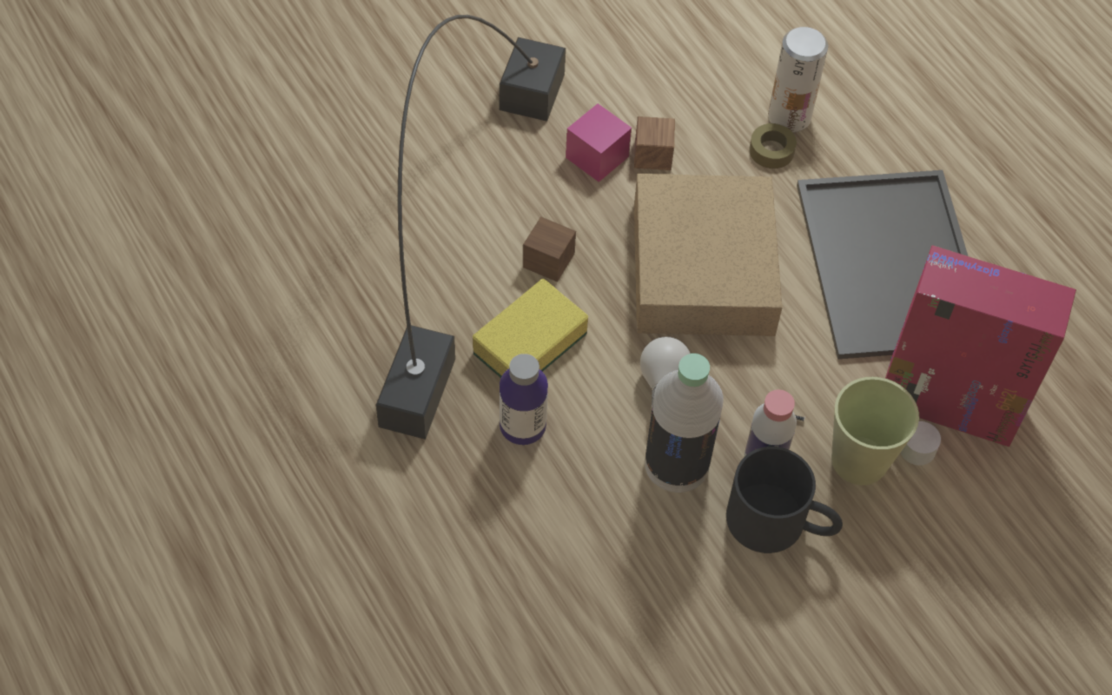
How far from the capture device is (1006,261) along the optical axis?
77.63 inches

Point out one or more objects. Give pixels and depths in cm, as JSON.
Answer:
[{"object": "bottle", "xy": [772, 422], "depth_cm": 172.9}, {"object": "tray", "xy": [875, 250], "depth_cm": 197.2}]

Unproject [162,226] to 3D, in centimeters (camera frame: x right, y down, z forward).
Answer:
(-45.2, -13.9, 196.6)

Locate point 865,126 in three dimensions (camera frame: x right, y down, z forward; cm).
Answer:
(37.6, -26.9, 207.7)

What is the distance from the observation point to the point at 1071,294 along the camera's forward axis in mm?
1685

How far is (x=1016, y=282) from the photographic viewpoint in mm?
1692

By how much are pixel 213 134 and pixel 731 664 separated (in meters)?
0.887

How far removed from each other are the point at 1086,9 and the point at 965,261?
0.660 meters

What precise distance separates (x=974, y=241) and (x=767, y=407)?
0.425 metres

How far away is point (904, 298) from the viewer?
193.6 cm

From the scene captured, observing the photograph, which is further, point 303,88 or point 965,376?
point 303,88

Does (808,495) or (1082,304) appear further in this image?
(1082,304)

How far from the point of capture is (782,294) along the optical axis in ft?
6.357

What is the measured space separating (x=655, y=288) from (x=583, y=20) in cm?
46.1

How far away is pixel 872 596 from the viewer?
1737 millimetres

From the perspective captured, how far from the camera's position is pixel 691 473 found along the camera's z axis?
5.785 ft

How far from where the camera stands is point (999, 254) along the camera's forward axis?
6.488 feet
